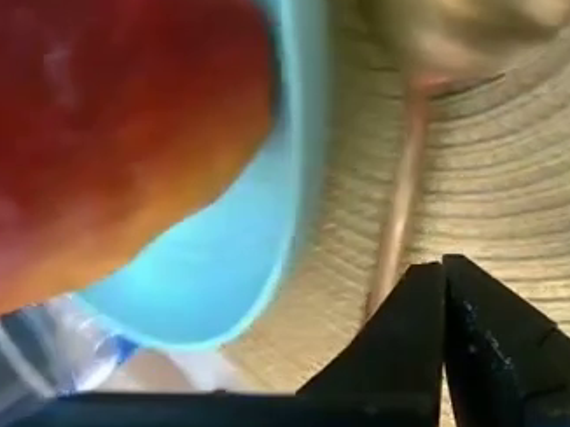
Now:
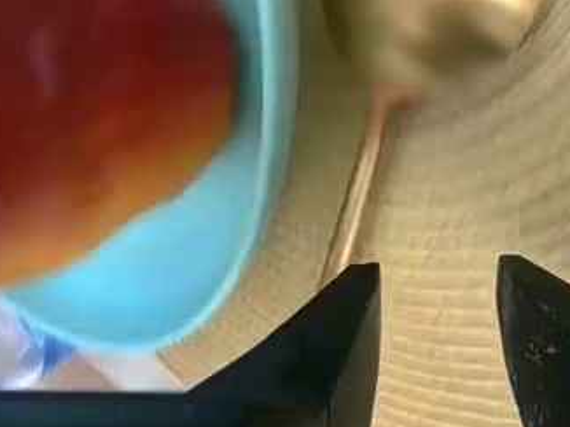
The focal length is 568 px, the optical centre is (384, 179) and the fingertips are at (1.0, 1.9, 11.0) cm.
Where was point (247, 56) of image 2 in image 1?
[279, 45]
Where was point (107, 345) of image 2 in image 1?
[171, 341]
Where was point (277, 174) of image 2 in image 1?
[312, 174]
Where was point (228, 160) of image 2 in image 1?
[268, 158]
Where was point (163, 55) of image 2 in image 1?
[190, 54]
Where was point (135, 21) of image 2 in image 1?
[154, 19]
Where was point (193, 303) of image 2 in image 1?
[245, 299]
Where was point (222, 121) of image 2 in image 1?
[260, 118]
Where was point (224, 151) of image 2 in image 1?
[264, 149]
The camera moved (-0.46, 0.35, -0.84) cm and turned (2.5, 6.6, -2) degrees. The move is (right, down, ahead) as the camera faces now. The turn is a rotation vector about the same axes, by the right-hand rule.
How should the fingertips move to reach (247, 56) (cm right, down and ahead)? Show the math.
Match in image 1: (279, 45)
Lens distortion: small
Without the rotation = (279, 45) rotated by (-2.5, -6.6, 2) degrees = (215, 63)
Shift in x = 215 - 247 = -32 px
Pixels from centre = 215 - 384 = -169 px
Depth = (focal length · move right - pixels from centre · move ahead) / shift = (568 · (-0.46) - (-169) · (-0.84)) / (-32) = (-261.28 - 141.96) / (-32) = -403.24 / (-32) = 12.6 cm
Right of the camera = (x - centre x) · depth / focal length = (247 - 384) · 12.6 / 568 = -3.0 cm
Down from the camera = (y - centre y) · depth / focal length = (56 - 179) · 12.6 / 568 = -2.7 cm
Offset = (right, down, depth) - fingertips = (-3.0, -2.7, 12.6) - (1.0, 1.9, 11.0) = (-4.0, -4.6, 1.6) cm
Would closing now pinch that exact spot? no
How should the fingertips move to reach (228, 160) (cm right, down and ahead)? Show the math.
Match in image 1: (268, 158)
Lens distortion: small
Without the rotation = (268, 158) rotated by (-2.5, -6.6, 2) degrees = (198, 177)
Shift in x = 198 - 228 = -30 px
Pixels from centre = 198 - 384 = -186 px
Depth = (focal length · move right - pixels from centre · move ahead) / shift = (568 · (-0.46) - (-186) · (-0.84)) / (-30) = (-261.28 - 156.24) / (-30) = -417.52 / (-30) = 13.9 cm
Right of the camera = (x - centre x) · depth / focal length = (228 - 384) · 13.9 / 568 = -3.8 cm
Down from the camera = (y - centre y) · depth / focal length = (160 - 179) · 13.9 / 568 = -0.5 cm
Offset = (right, down, depth) - fingertips = (-3.8, -0.5, 13.9) - (1.0, 1.9, 11.0) = (-4.8, -2.4, 2.9) cm
Would closing now pinch that exact spot? no
